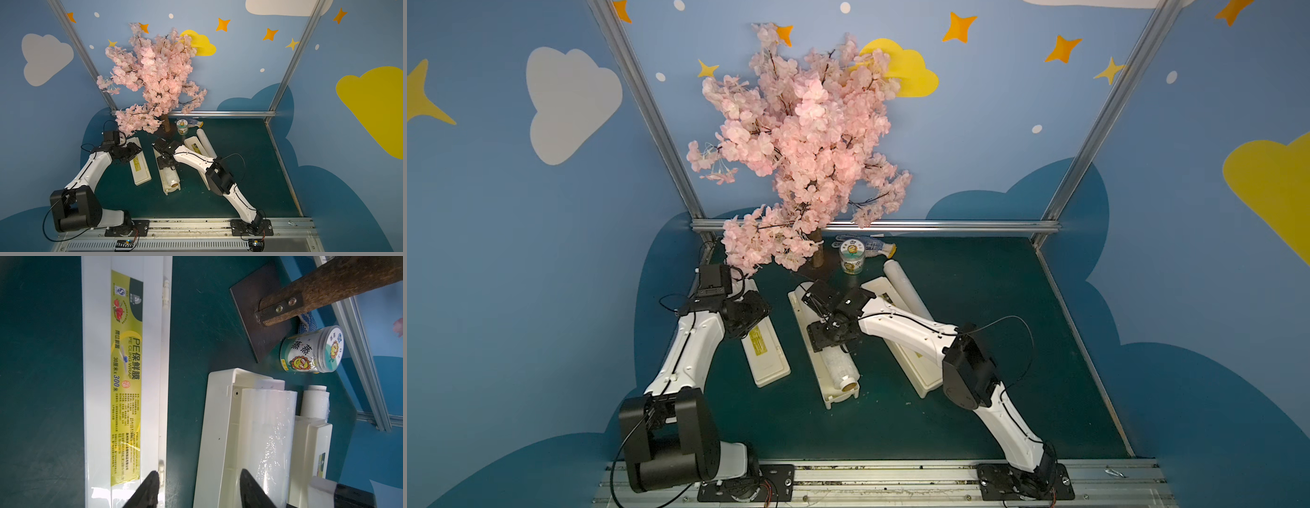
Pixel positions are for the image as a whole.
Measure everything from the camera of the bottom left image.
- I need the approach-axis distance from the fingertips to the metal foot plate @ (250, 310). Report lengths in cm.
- 24.2 centimetres.
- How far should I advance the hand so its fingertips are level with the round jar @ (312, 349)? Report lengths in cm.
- 21.6 centimetres.
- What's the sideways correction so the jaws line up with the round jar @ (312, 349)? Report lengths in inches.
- Right: 8.6 inches.
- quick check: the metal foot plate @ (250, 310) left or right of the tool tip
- Right.
